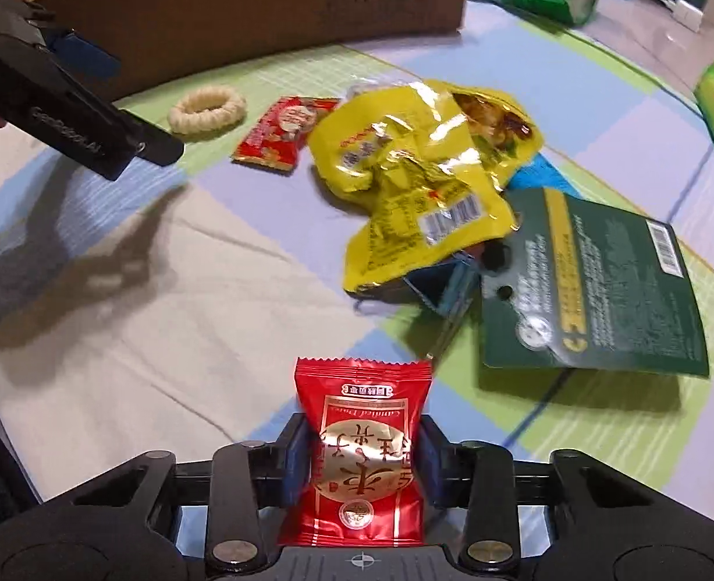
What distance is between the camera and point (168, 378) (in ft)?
0.58

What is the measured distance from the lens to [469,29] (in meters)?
0.34

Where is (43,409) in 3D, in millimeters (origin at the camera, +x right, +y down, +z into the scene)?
(-156, 55, 169)

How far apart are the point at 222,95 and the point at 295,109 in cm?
5.8

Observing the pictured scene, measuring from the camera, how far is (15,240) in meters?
0.23

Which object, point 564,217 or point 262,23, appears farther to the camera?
point 262,23

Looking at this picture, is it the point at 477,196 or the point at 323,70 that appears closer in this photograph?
the point at 477,196

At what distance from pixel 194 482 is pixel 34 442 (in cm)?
14.7

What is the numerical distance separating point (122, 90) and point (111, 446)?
0.928 ft

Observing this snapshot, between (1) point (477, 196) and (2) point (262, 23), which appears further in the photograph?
(2) point (262, 23)

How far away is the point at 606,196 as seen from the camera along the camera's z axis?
0.763 ft

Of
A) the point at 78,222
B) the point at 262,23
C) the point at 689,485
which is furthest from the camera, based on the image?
the point at 262,23

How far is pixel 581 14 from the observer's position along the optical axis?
14.12 inches

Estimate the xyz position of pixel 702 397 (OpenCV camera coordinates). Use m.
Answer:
(0.178, 0.051, 0.166)

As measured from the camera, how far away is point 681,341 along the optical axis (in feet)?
0.49

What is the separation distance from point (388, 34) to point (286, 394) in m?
0.30

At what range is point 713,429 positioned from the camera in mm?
157

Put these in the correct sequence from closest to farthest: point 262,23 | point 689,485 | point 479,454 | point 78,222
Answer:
point 479,454
point 689,485
point 78,222
point 262,23

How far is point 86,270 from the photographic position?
0.687 feet

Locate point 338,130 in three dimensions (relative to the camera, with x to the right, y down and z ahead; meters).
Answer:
(-0.009, -0.084, 0.217)

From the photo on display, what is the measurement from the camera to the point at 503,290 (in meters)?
0.17

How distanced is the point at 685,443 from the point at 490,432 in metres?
0.10

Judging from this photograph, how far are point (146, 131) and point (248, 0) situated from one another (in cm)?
16.5
